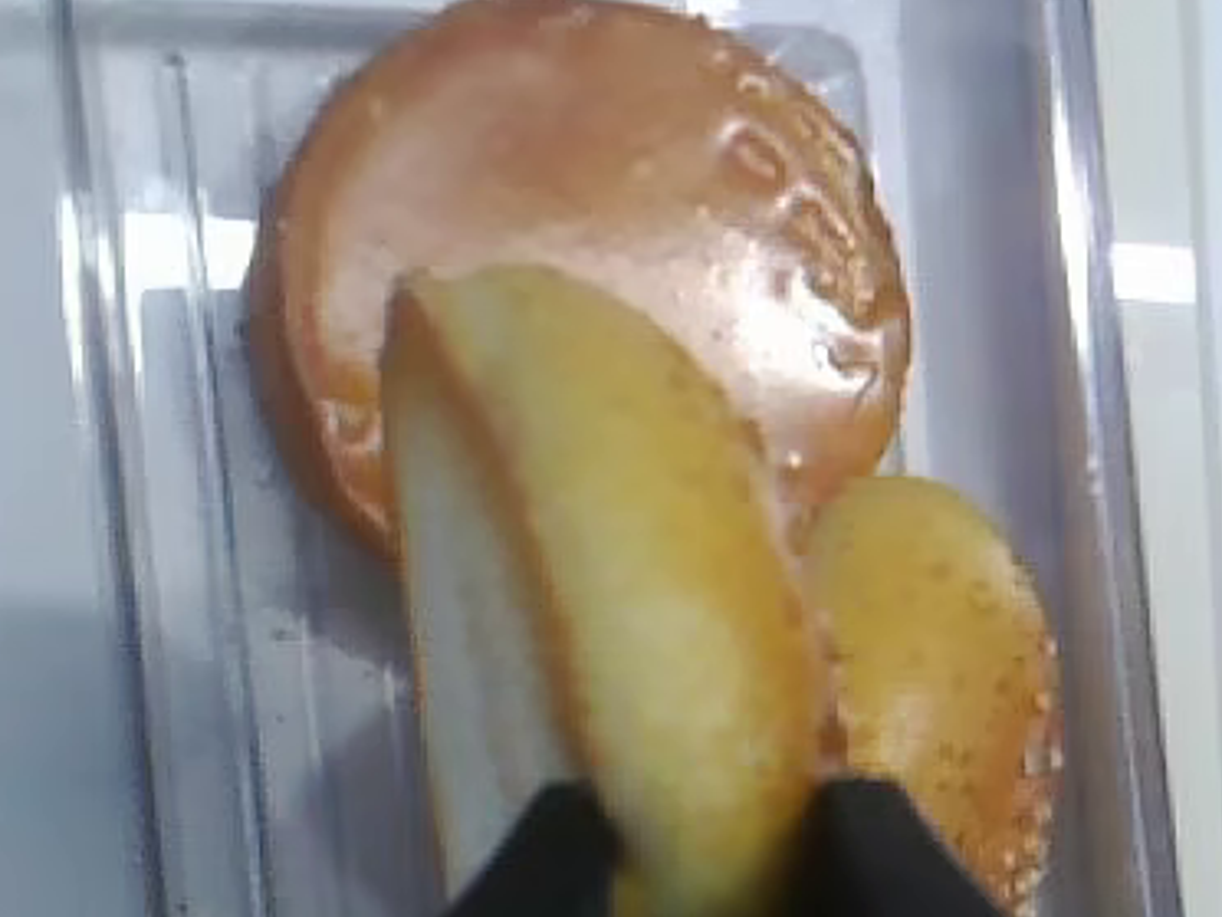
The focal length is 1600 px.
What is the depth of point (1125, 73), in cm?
28.3
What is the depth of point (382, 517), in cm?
21.5
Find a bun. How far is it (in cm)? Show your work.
Location: (612, 142)
Endpoints: (250, 285), (884, 226)
Apparent size = √((884 - 250)² + (285 - 226)²) = 637 px
Real size ≈ 9.2 cm
Depth = focal length × real size / apparent size = 1600 × 9.2 / 637 = 23.1 cm
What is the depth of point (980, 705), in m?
0.205
